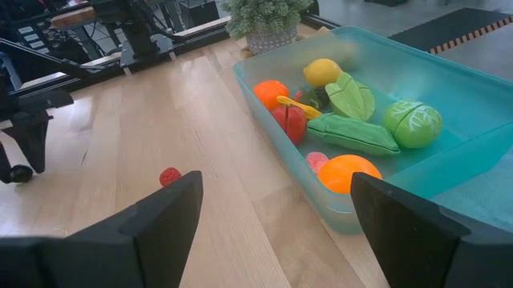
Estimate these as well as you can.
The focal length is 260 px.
Operator: How far left or right should I steer the arm to line up with the lemon seen at (x=322, y=72)?
1: 0.081 meters to the right
2: 0.081 meters to the left
Robot: 1: 0.081 meters to the right
Operator: Would the jaws have to travel up or down in the wrist-cam image to be aimed directly at the lemon seen at (x=322, y=72)?
1: up
2: down
Robot: 1: up
Operator: remaining fingertip advance to the lemon seen at (x=322, y=72)?
1: 0.121 meters
2: 0.181 meters
3: 0.081 meters
4: 0.272 meters
Robot: 4: 0.272 meters
